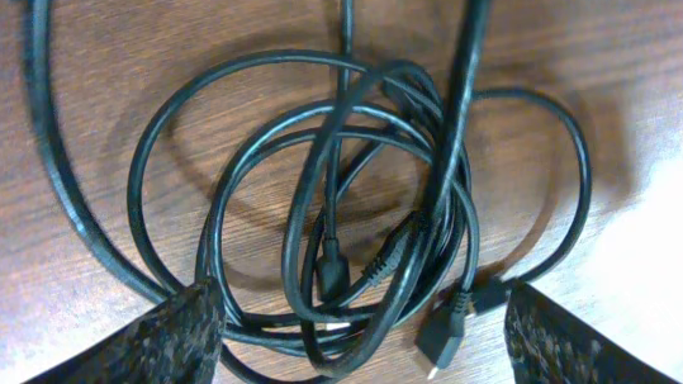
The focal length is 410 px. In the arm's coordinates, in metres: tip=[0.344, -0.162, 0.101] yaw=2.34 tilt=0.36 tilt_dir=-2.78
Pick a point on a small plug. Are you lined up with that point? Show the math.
Small plug: at (441, 333)
Going straight down, the gripper lands at: (339, 197)
Error right in the picture ≈ 0.053 m
Error up in the picture ≈ -0.072 m
Picture right, in the arm's axes = (cos(yaw), sin(yaw)) = (cos(2.34), sin(2.34)) = (-0.696, 0.718)
Picture up, in the arm's axes = (-sin(yaw), cos(yaw)) = (-0.718, -0.696)
Move = error right × picture right + error up × picture up = 0.053 × (-0.696, 0.718) + (-0.072) × (-0.718, -0.696) = (0.015, 0.088) m
Target = tip + move = (0.344, -0.162) + (0.015, 0.088) = (0.359, -0.074) m
Distance to move = √(0.015² + 0.088²) = 0.089 m
Lined up (within 0.02 m)? 0.089 ≥ 0.02, so no
